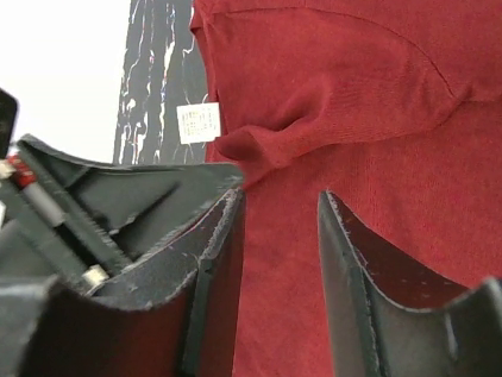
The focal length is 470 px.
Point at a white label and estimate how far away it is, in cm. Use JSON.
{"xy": [198, 119], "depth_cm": 37.5}
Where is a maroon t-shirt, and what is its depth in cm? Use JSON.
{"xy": [430, 44], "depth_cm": 22.5}
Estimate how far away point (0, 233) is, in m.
0.250
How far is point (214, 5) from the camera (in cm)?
34.8
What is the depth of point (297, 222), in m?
0.310
